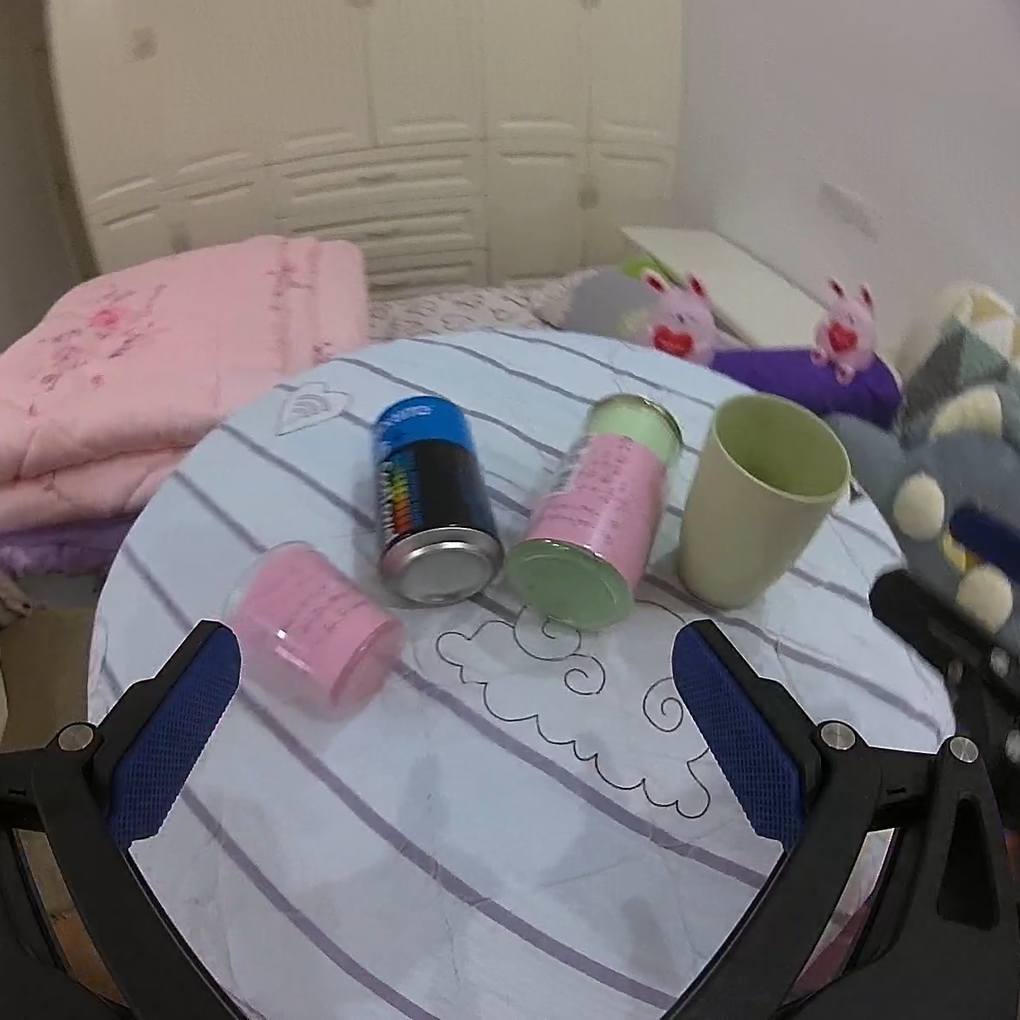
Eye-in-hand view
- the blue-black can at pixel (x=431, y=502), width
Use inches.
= 2.3
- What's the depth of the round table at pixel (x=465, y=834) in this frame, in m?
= 0.184
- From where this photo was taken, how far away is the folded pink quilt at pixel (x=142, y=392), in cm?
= 74.6
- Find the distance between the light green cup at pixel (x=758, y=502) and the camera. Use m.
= 0.200
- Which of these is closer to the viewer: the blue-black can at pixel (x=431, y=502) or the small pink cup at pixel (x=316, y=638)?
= small pink cup
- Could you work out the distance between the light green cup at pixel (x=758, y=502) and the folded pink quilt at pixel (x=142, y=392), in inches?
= 33.7
